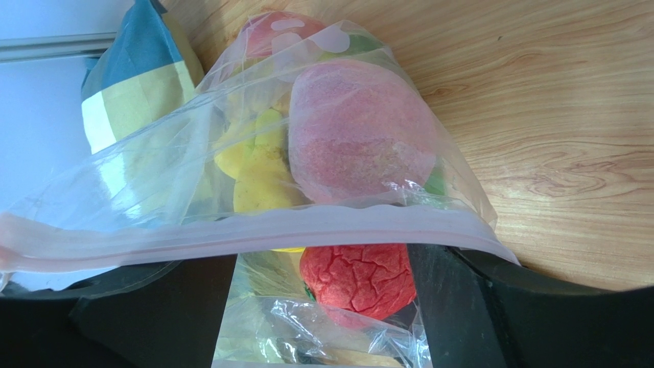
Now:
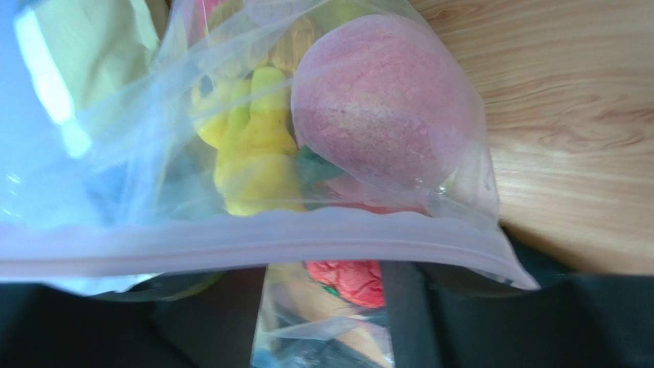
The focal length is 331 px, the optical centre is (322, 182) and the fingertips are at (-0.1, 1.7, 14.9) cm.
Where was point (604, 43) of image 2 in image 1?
[563, 113]
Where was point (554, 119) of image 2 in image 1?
[534, 170]
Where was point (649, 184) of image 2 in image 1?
[618, 221]
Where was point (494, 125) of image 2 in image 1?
[488, 177]
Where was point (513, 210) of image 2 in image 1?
[513, 247]
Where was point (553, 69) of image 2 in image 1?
[528, 132]
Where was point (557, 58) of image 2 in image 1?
[530, 124]
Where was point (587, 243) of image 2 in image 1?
[580, 274]
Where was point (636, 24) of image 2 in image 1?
[582, 101]
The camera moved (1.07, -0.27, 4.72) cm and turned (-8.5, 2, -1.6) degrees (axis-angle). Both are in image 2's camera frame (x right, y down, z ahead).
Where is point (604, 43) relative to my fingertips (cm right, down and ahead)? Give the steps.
In image 1: (563, 113)
Lens distortion: small
Corrected for the turn = (563, 113) rotated by (8.5, -2, 1.6) degrees = (558, 69)
Shift in x = 558 − 604 = -46 px
Pixels from centre = 558 − 322 = 236 px
Depth = (focal length × move right − pixels from centre × move ahead) ÷ shift = (331 × 1.07 − 236 × 4.72) ÷ (-46) = (354.17 − 1113.92) ÷ (-46) = -759.75 ÷ (-46) = 16.5 cm
Right of the camera ≈ 14.3 cm
Down from the camera ≈ -7.0 cm
From the fingertips = (right, down, depth) − fingertips = (14.3, -7.0, 16.5) − (-0.1, 1.7, 14.9) = (14.4, -8.7, 1.6) cm
Between the fingers? no
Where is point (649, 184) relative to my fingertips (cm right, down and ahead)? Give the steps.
In image 1: (618, 221)
Lens distortion: small
Corrected for the turn = (618, 221) rotated by (8.5, -2, 1.6) degrees = (595, 179)
Shift in x = 595 − 649 = -54 px
Pixels from centre = 595 − 322 = 273 px
Depth = (focal length × move right − pixels from centre × move ahead) ÷ shift = (331 × 1.07 − 273 × 4.72) ÷ (-54) = (354.17 − 1288.56) ÷ (-54) = -934.39 ÷ (-54) = 17.3 cm
Right of the camera ≈ 17.3 cm
Down from the camera ≈ 0.1 cm
From the fingertips = (right, down, depth) − fingertips = (17.3, 0.1, 17.3) − (-0.1, 1.7, 14.9) = (17.4, -1.6, 2.4) cm
Between the fingers? no
